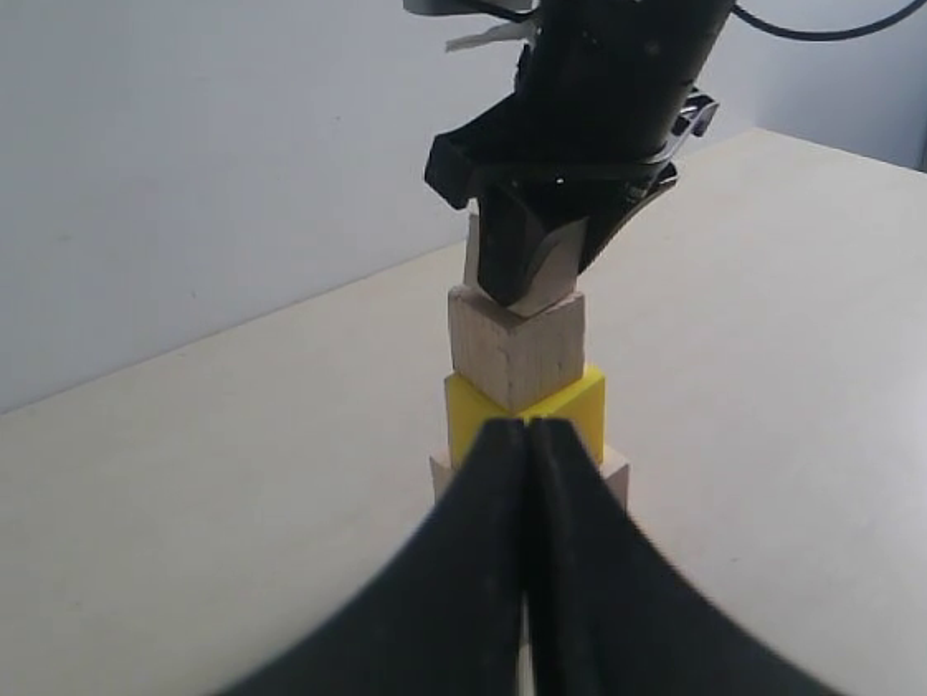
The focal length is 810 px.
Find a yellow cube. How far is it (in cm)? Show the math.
Location: (579, 402)
Edge pixels: (449, 418), (604, 414)
Size in the image = √((604 − 449)² + (418 − 414)²) = 155 px
True size ≈ 8.1 cm
Distance from the camera = focal length × true size ÷ size in the image = 810 × 8.1 ÷ 155 = 42.3 cm
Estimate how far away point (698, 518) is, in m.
0.515
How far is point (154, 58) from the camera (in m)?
0.611
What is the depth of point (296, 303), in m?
0.766
